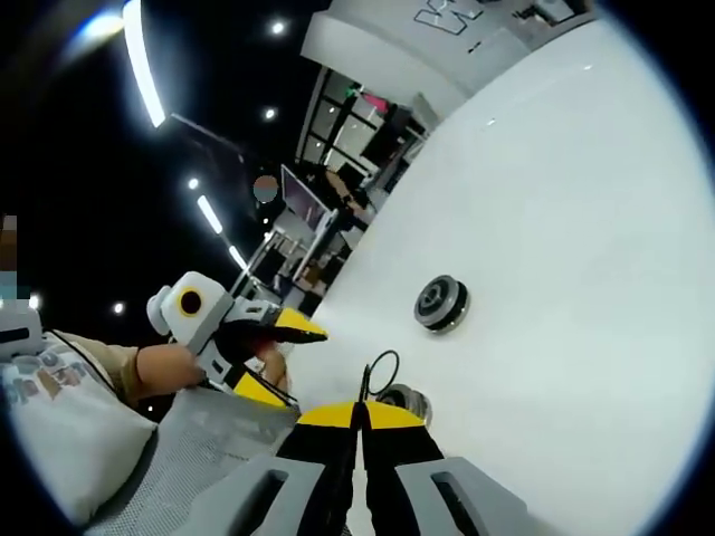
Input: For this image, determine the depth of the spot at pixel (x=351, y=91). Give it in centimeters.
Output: 239.1 centimeters.
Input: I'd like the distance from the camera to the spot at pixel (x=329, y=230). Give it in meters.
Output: 0.736 meters.
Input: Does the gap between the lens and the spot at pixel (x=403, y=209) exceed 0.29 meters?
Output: Yep.
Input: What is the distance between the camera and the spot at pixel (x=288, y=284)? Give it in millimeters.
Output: 3701 millimeters.
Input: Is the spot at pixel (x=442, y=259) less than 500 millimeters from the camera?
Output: Yep.
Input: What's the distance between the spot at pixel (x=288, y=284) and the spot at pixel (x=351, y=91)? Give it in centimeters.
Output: 309.3 centimeters.
